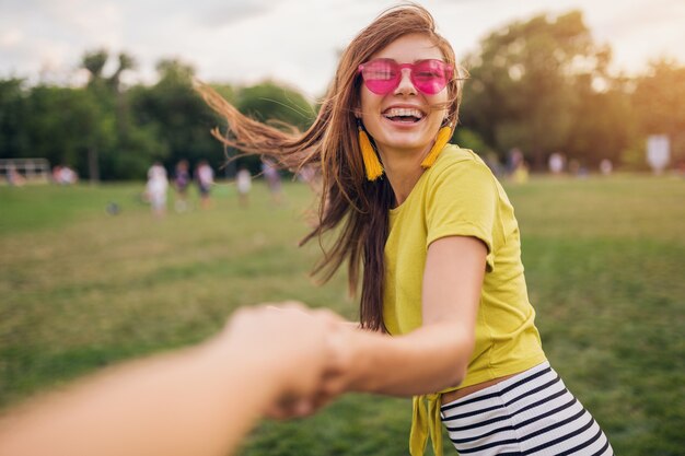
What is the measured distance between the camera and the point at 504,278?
178 centimetres

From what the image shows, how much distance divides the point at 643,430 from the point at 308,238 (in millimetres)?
3085

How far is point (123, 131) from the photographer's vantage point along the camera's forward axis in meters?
66.9

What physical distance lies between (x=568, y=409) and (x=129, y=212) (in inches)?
1050

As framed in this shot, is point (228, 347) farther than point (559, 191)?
No

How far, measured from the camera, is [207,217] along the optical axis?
22.4m

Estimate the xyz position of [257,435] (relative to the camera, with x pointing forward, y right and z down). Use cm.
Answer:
(445, -70, 172)

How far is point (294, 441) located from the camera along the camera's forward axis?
431cm

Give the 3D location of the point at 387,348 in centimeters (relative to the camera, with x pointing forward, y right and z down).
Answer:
(105, 9, 24)

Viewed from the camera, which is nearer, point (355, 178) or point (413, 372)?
point (413, 372)

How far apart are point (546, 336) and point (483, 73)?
182 ft

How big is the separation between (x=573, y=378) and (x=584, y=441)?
3631 millimetres

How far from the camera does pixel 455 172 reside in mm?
1708

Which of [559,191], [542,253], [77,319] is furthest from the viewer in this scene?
[559,191]

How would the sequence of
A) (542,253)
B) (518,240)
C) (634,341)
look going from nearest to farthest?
1. (518,240)
2. (634,341)
3. (542,253)

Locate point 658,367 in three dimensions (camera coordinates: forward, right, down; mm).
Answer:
(5148, 3019, 1339)

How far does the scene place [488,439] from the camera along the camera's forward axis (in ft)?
6.13

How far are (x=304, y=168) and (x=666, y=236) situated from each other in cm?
1196

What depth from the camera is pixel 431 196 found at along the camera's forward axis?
5.84ft

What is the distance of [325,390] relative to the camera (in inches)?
37.4

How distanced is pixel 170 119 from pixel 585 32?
5342 centimetres

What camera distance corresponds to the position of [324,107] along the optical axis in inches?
105

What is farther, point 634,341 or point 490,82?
point 490,82
